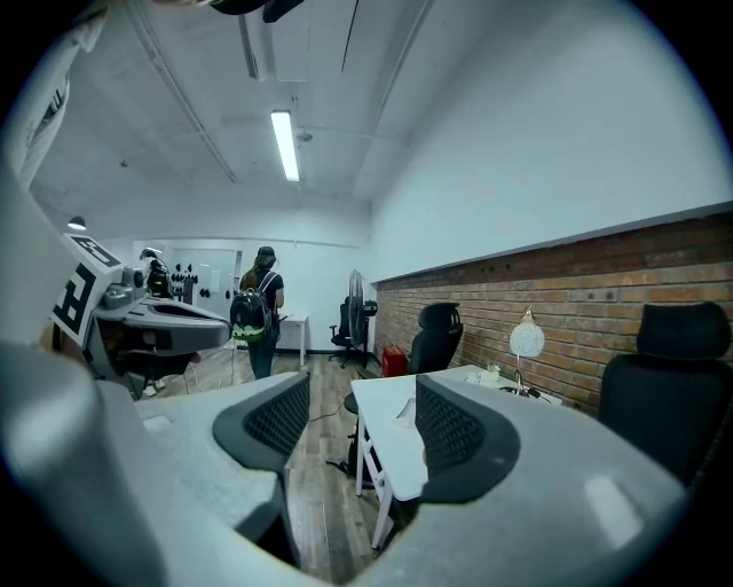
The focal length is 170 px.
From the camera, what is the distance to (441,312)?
980mm

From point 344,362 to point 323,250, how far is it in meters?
2.061

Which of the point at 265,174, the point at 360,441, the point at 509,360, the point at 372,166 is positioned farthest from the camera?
the point at 265,174

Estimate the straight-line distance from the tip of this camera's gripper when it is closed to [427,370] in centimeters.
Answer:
106.2

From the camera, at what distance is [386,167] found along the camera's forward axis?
2269 mm

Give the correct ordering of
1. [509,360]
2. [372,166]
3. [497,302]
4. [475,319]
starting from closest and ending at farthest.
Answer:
[509,360] → [497,302] → [475,319] → [372,166]

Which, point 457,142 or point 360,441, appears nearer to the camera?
point 360,441

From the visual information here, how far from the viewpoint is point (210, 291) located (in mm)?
2868

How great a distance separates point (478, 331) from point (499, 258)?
1.631ft

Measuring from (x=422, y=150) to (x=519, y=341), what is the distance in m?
1.847

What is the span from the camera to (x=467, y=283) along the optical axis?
1167 mm

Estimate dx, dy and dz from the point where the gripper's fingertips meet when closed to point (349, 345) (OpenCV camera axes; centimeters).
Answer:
(-22.1, 83.3, 270.5)

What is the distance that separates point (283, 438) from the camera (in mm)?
62

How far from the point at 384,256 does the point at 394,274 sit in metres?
0.504

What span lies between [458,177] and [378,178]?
74.19 inches

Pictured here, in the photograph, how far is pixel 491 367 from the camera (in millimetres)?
633

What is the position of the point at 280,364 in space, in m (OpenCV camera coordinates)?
(-1.386, 1.194, 2.624)

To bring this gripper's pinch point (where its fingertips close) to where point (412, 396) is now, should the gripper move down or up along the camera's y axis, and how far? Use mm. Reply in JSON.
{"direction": "down", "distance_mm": 410}

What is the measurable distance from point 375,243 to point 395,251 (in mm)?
949

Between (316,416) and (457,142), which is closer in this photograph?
(457,142)

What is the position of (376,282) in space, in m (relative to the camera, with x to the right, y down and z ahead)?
(0.218, -0.164, 3.041)

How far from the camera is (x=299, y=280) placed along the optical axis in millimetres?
3145

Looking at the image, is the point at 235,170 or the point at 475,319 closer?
the point at 475,319

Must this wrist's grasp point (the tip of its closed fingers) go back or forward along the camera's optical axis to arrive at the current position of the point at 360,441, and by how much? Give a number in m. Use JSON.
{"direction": "forward", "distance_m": 0.570}

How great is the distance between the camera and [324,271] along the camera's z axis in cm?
322.5

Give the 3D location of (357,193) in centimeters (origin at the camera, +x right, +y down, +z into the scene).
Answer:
(-10.9, -185.5, 303.2)

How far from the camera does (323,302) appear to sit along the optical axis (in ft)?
10.613
